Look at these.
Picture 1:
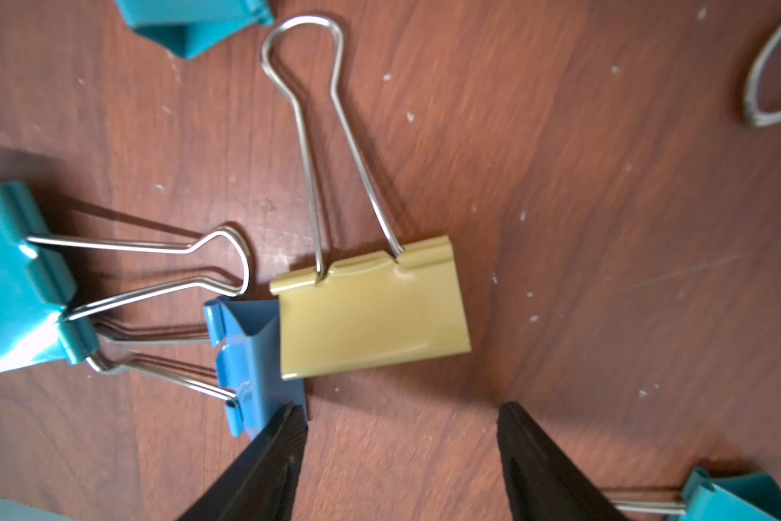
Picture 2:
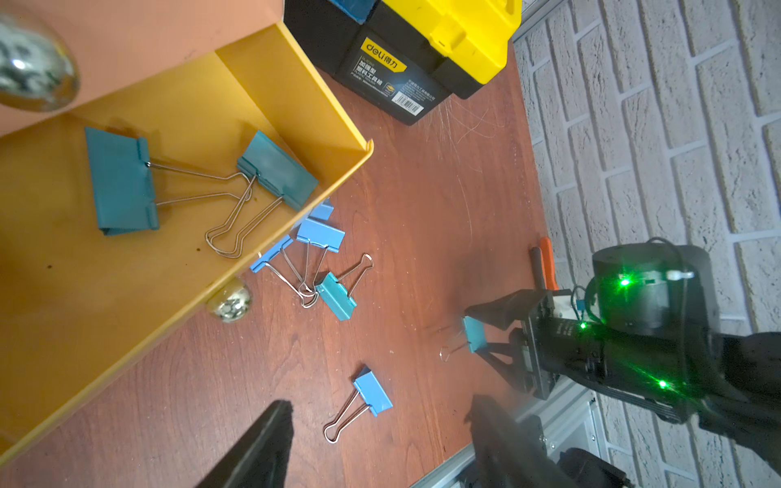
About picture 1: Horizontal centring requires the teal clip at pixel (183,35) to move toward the right.
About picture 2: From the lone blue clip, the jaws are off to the right as seen in the photo.
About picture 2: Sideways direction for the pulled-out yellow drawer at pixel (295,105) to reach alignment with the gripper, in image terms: right.
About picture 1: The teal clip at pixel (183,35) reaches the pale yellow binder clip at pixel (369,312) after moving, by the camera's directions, 4 cm right, 6 cm down and 1 cm forward.
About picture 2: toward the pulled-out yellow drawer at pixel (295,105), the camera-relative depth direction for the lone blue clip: closer
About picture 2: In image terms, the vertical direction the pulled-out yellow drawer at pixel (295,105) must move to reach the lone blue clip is down.
